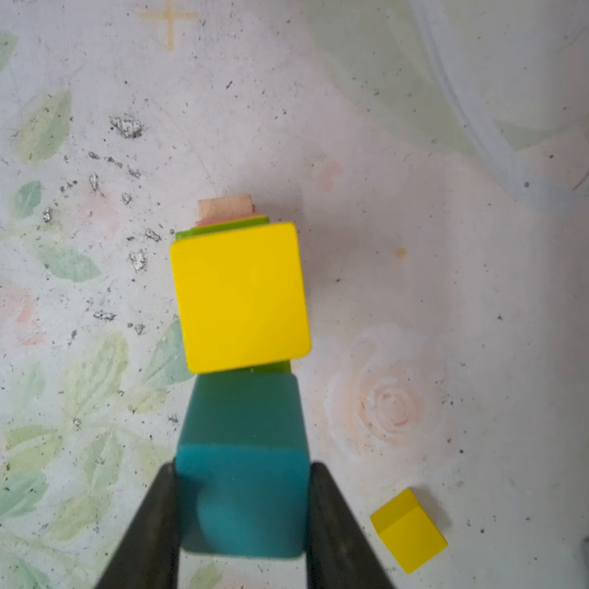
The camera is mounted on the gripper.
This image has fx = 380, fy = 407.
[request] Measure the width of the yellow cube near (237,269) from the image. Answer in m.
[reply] Something like 0.029 m.
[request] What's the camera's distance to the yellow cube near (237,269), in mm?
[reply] Its depth is about 88 mm.
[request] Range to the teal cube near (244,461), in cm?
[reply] Maybe 8.4 cm.
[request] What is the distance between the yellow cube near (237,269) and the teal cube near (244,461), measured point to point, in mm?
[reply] 39 mm
